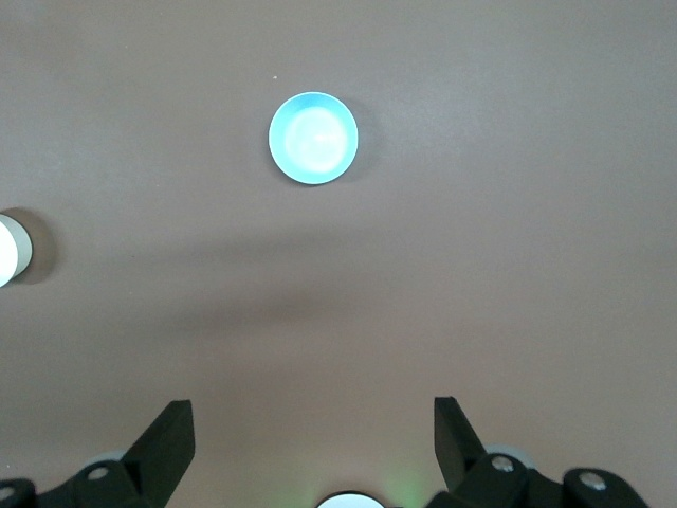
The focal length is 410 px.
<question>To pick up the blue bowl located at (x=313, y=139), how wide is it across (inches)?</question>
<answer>4.9 in.</answer>
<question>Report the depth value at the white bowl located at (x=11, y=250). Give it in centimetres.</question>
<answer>57.2 cm.</answer>
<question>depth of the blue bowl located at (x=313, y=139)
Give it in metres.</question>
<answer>0.587 m.</answer>
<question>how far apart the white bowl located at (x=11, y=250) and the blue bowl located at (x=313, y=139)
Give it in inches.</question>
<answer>17.9 in.</answer>
